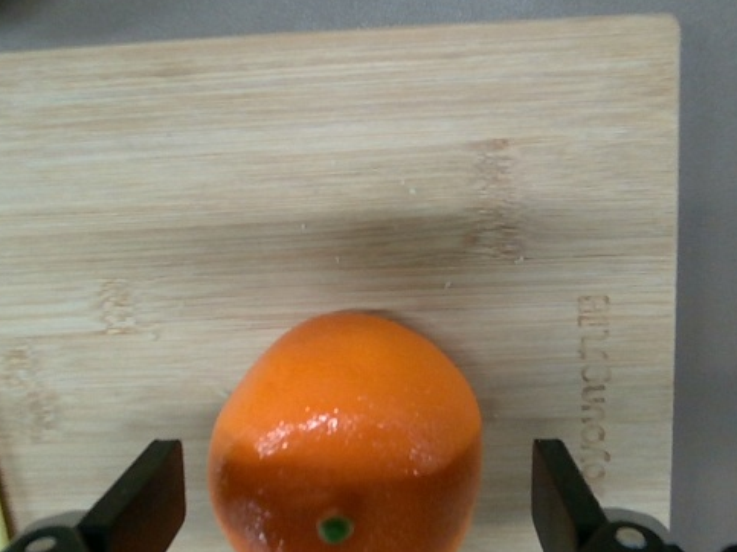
With respect to the fingertips, the cutting board located at (159, 206) shows up on the left side of the frame.
With respect to the orange located at (347, 444), the cutting board located at (159, 206) is positioned to the left in the frame.
Sliding the cutting board located at (159, 206) over to the orange located at (347, 444) would move it in the image in this vertical direction: down.
